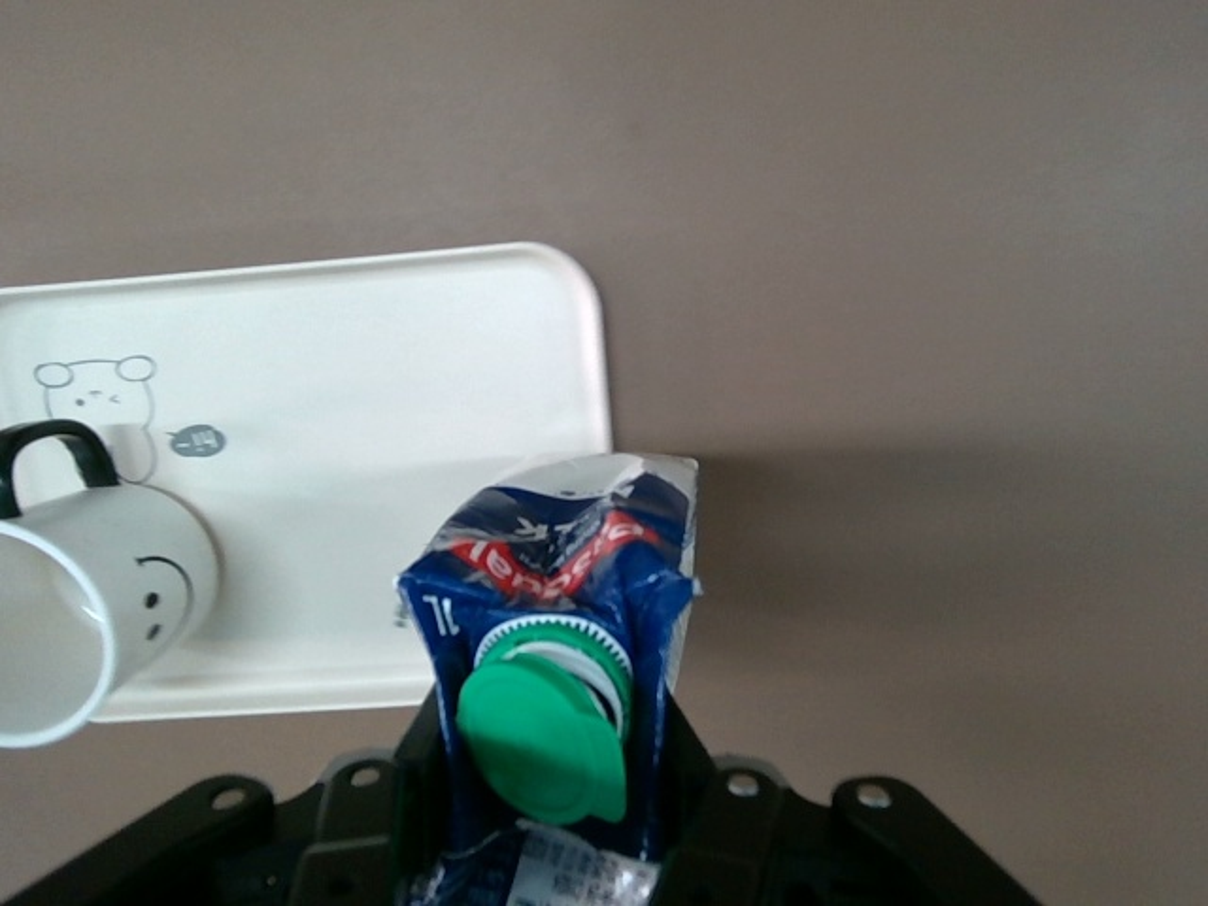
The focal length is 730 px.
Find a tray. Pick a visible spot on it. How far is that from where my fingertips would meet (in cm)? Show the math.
Where the fingertips would meet: at (560, 721), depth ≈ 16.4 cm
Tray: at (325, 404), depth ≈ 35.5 cm
Forward = object depth - fingertip depth = 35.5 - 16.4 = 19.1 cm
Right of the fingertips ≈ -12.7 cm
Down from the fingertips ≈ -8.5 cm
Straight-line distance = √(forward² + right² + down²) = √(19.1² + (-12.7)² + (-8.5)²) = 24.5 cm
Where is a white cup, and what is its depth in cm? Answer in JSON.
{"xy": [106, 565], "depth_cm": 29.4}
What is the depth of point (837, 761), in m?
0.38
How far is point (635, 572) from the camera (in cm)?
14.2
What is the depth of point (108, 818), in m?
0.40
